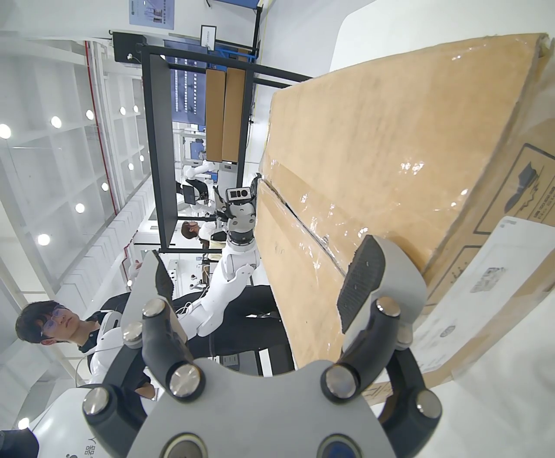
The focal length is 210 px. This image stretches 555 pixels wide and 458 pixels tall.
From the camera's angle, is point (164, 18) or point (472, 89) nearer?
point (472, 89)

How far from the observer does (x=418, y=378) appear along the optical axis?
0.070m

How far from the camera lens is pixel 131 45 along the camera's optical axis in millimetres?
2991

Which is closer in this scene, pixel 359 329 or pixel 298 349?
pixel 359 329

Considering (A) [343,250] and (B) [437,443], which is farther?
(B) [437,443]

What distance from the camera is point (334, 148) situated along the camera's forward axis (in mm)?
140

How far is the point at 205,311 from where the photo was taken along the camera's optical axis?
2.187ft

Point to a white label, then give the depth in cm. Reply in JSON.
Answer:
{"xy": [490, 269], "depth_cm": 9.5}

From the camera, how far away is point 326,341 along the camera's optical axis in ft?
0.492

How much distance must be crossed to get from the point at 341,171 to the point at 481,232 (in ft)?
0.251

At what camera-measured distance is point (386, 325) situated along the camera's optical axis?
2.61 inches

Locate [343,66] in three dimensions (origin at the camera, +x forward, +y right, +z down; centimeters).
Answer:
(39.9, 14.7, -33.1)

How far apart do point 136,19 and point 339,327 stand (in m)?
4.768

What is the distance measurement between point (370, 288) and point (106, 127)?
18.656 feet

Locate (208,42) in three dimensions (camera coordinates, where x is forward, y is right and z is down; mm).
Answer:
(2940, -939, -2834)

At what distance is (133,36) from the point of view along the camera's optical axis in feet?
9.624

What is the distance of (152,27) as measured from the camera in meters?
2.952

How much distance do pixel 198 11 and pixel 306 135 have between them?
4.438 metres
